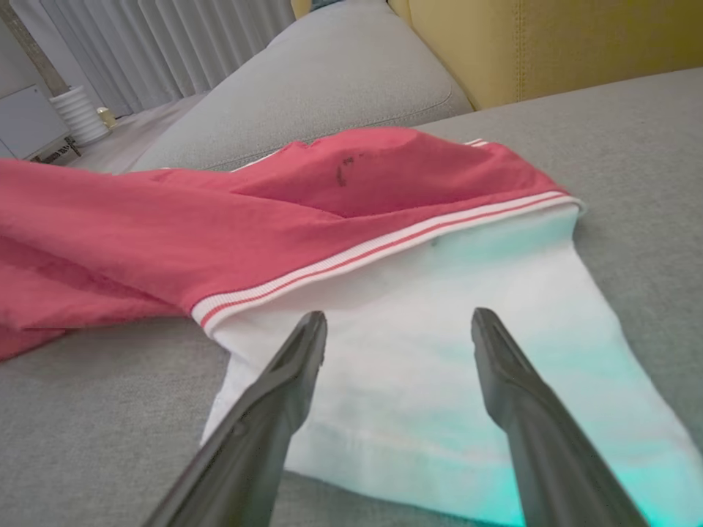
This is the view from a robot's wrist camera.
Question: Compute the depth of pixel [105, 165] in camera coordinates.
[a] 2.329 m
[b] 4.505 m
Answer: a

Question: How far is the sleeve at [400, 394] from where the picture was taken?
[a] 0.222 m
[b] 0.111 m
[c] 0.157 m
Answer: b

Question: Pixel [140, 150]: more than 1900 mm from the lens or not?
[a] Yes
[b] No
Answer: a

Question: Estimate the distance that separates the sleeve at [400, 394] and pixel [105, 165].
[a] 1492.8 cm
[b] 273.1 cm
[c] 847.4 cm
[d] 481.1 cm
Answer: b

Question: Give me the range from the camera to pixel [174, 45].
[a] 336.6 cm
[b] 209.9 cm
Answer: a

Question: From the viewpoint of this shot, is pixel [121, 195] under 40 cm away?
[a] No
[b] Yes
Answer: b

